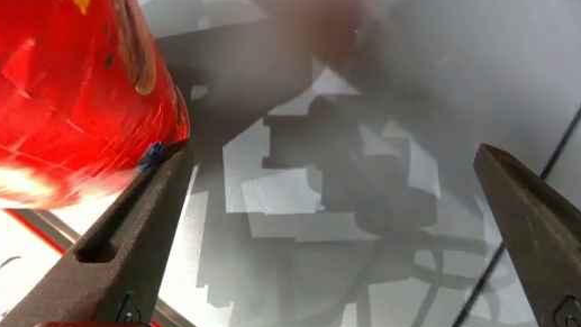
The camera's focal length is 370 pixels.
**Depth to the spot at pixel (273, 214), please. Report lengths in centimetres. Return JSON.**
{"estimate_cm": 16.6}

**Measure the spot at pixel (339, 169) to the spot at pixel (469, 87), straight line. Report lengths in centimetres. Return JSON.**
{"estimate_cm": 8.8}

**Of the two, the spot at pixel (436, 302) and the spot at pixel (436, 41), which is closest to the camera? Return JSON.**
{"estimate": "spot at pixel (436, 302)"}

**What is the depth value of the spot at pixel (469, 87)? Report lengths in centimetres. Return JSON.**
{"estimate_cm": 19.4}

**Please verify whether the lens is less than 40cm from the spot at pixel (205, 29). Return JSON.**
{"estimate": true}

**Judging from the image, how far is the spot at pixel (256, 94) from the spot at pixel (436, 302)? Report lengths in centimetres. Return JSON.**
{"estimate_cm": 13.1}

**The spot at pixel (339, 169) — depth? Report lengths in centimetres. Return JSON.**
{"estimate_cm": 17.5}

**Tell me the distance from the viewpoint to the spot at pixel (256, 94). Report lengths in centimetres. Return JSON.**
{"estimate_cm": 17.7}

